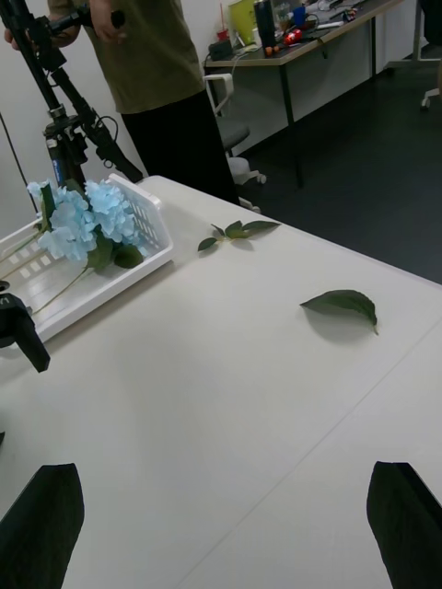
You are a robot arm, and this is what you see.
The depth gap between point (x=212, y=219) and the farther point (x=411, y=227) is 89.5 centimetres.
